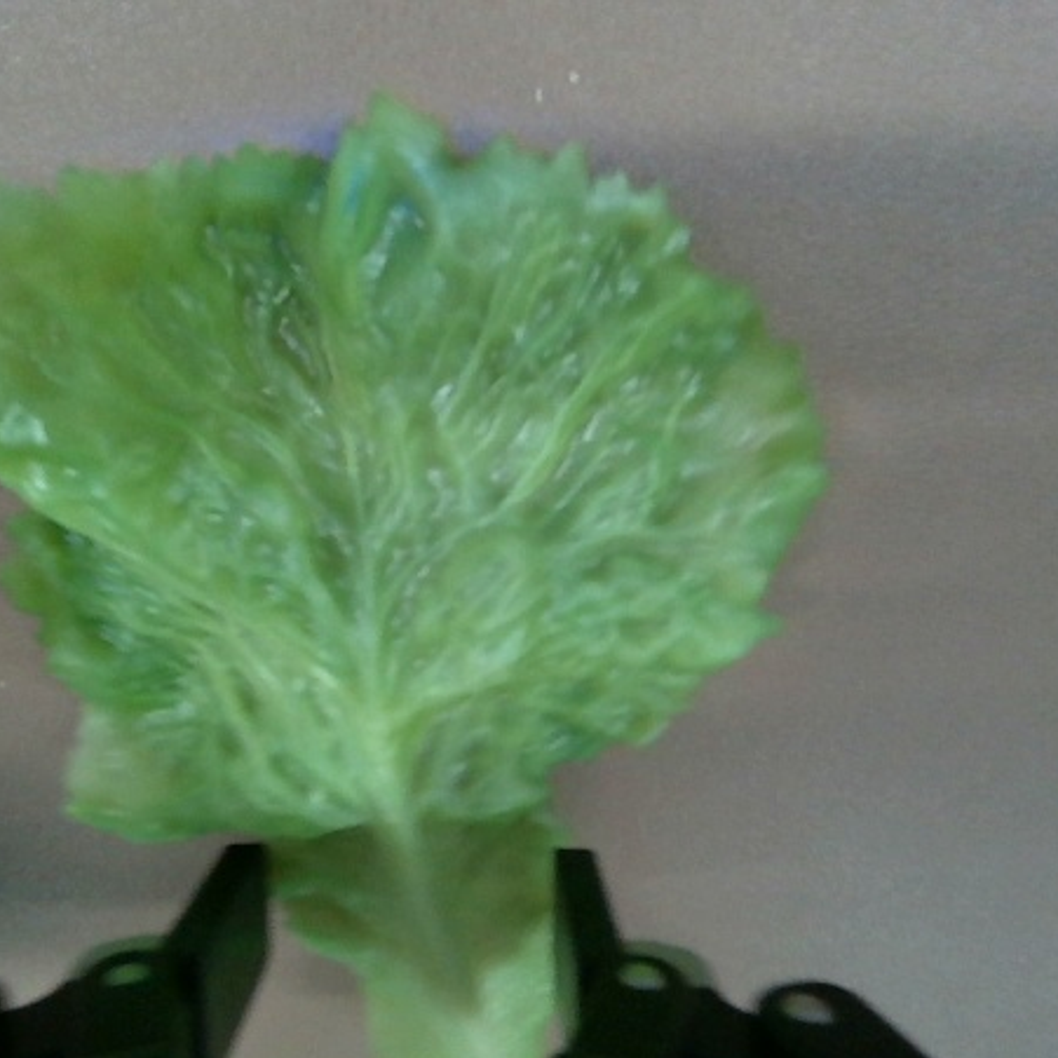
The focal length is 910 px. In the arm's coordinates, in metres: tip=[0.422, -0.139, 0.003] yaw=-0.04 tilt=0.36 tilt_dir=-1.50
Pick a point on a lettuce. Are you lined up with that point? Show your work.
Lettuce: pixel (399, 451)
Spot straight below the gripper: (415, 897)
Offset right in the picture ≈ 0.001 m
Offset up in the picture ≈ 0.090 m
Picture right, in the arm's axes = (cos(yaw), sin(yaw)) = (cos(-0.04), sin(-0.04)) = (0.999, -0.040)
Picture up, in the arm's axes = (-sin(yaw), cos(yaw)) = (0.040, 0.999)
Move = offset right * picture right + offset up * picture up = 0.001 * (0.999, -0.040) + 0.090 * (0.040, 0.999) = (0.005, 0.090) m
New position = tip + move = (0.422, -0.139) + (0.005, 0.090) = (0.427, -0.049) m
Distance to move = sqrt(0.005^2 + 0.090^2) = 0.090 m
Lined up (within 0.02 m)? 0.090 >= 0.02, so no
